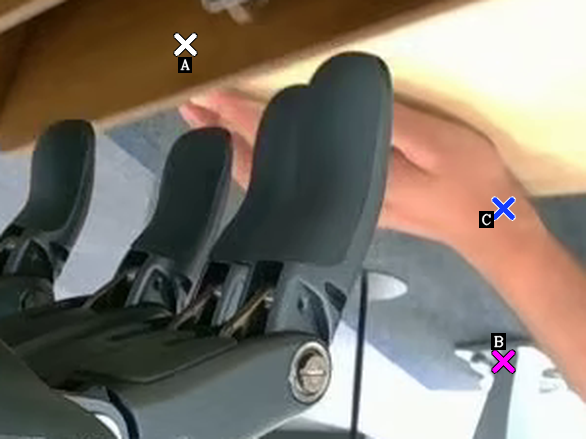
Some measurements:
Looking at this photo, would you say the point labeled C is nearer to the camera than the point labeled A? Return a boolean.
false
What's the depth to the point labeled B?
The camera depth at the point labeled B is 245.0 cm.
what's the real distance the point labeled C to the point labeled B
The actual distance between the point labeled C and the point labeled B is close to 210.8 cm.
